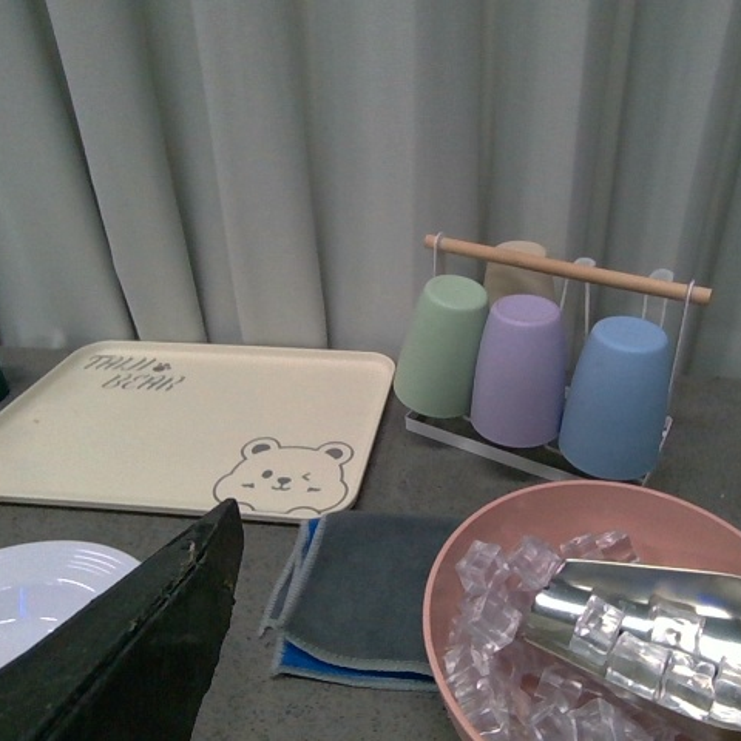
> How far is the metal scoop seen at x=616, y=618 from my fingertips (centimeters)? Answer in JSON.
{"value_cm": 25.7}
